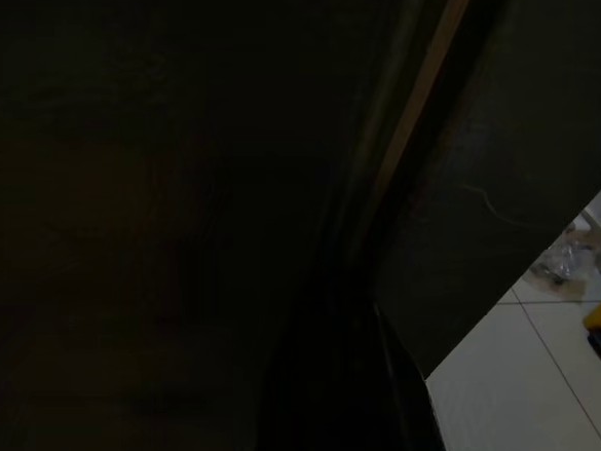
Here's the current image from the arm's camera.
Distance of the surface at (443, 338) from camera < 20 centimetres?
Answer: Yes.
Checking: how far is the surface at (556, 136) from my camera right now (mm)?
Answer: Around 74 millimetres.
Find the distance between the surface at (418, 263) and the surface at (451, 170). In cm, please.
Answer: Straight line: 2.5 centimetres.
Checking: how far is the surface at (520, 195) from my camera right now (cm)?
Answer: Roughly 8.1 centimetres from the viewpoint.
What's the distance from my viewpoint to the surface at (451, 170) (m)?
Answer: Somewhere near 0.075 metres.
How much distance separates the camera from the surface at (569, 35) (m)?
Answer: Its depth is about 0.062 metres.
